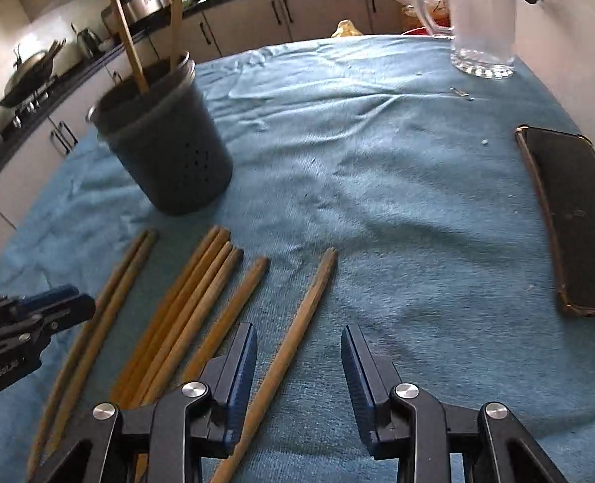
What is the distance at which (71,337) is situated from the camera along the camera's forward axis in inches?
7.17

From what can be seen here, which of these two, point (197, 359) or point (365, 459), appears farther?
point (197, 359)

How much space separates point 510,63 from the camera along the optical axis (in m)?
0.244

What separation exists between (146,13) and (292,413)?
5.947ft

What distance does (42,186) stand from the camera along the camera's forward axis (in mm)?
814

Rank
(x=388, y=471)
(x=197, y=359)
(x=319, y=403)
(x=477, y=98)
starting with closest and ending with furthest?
(x=388, y=471)
(x=319, y=403)
(x=197, y=359)
(x=477, y=98)

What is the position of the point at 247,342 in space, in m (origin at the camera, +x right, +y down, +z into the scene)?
(-0.018, 0.036, 0.104)

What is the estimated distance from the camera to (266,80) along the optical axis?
341 millimetres

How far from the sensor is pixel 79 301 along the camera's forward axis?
0.550 feet

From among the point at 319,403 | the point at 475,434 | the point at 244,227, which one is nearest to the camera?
the point at 475,434

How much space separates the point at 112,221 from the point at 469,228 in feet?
0.941

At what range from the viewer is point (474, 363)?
11.8cm

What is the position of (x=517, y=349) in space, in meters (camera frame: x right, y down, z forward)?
(0.108, 0.052, 0.114)

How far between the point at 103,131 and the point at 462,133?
261 mm

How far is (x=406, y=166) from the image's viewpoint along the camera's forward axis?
20.0 cm

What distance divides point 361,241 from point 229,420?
0.127 metres

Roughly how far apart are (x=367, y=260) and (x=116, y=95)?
0.708 ft

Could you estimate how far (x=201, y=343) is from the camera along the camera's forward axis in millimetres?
157

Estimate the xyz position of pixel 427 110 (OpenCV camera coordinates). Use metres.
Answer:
(0.113, -0.116, 0.234)

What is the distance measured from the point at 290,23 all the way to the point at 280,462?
148.8 cm

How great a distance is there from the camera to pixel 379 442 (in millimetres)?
63

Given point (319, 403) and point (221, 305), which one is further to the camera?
point (221, 305)
